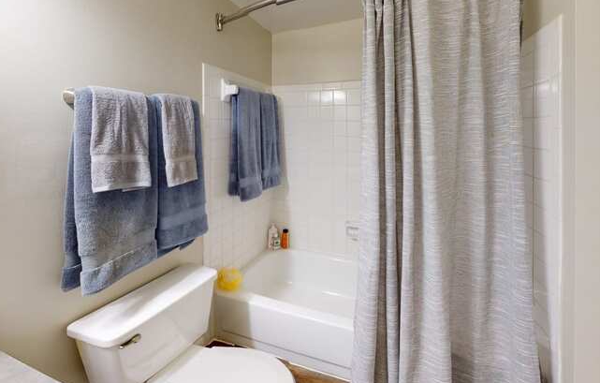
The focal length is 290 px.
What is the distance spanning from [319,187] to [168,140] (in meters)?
1.36

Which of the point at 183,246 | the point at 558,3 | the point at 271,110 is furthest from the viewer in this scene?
the point at 271,110

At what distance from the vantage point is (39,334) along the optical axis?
0.99 m

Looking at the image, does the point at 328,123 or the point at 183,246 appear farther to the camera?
the point at 328,123

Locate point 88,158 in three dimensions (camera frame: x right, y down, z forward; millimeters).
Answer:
(-716, -111, 989)

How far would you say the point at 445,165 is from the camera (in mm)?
1054

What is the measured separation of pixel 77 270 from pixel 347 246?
1744 mm

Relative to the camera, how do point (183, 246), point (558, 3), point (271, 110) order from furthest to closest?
point (271, 110), point (183, 246), point (558, 3)

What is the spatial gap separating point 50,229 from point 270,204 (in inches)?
64.6

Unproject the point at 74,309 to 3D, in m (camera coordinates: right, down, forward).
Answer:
(-0.84, 0.44, 1.08)

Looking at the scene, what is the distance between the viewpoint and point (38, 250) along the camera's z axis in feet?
3.21

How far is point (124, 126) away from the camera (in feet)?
3.51

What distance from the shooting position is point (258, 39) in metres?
2.21

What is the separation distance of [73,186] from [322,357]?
4.52 ft

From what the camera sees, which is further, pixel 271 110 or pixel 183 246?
pixel 271 110

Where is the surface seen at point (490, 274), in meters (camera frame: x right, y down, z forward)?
(0.70, 0.31, 1.10)

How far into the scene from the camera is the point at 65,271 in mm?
1002

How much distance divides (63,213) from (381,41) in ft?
4.28

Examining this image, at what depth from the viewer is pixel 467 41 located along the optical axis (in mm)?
1041

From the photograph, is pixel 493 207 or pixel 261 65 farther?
pixel 261 65

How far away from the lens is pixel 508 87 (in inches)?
39.7

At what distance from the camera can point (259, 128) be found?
205 centimetres

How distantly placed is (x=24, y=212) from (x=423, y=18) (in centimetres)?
145
